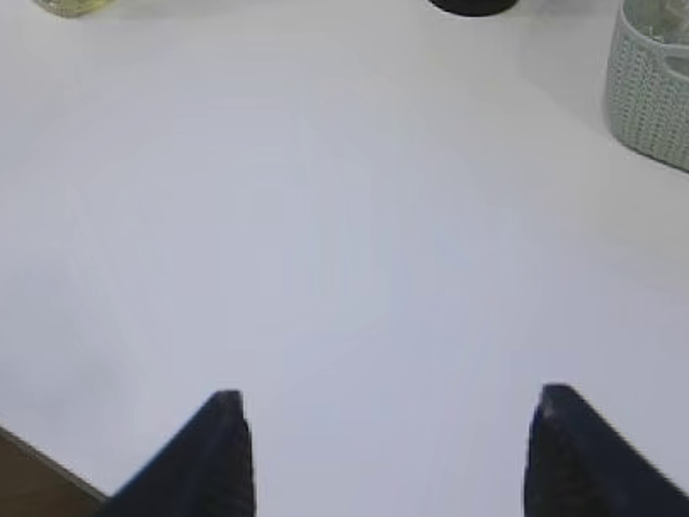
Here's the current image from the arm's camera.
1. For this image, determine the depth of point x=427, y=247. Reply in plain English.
The camera is separated from point x=427, y=247 by 484 millimetres.
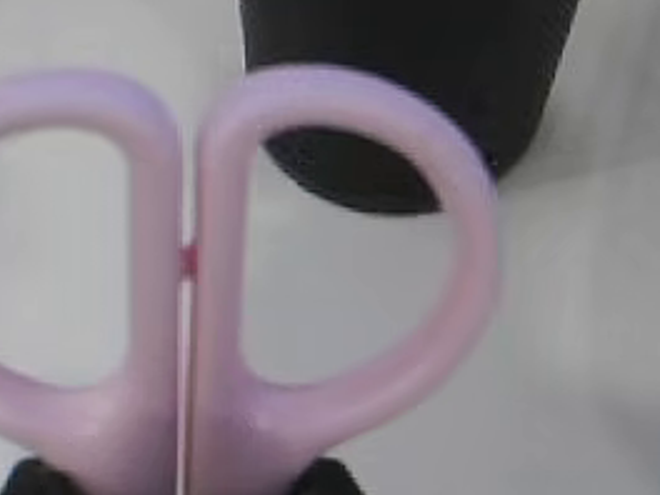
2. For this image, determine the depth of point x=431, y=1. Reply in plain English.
The camera is separated from point x=431, y=1 by 236 millimetres.
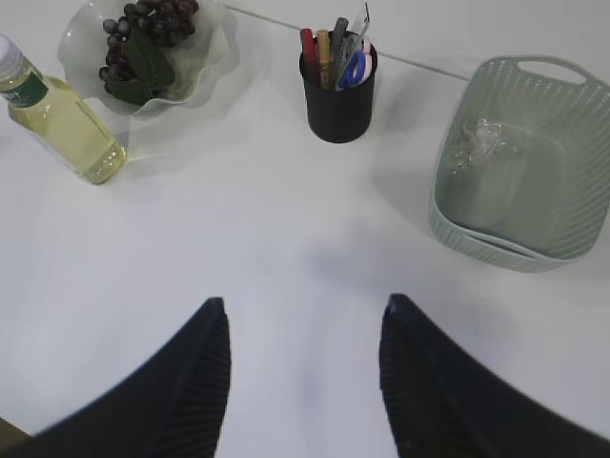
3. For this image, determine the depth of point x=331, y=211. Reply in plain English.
The camera is separated from point x=331, y=211 by 540 millimetres.
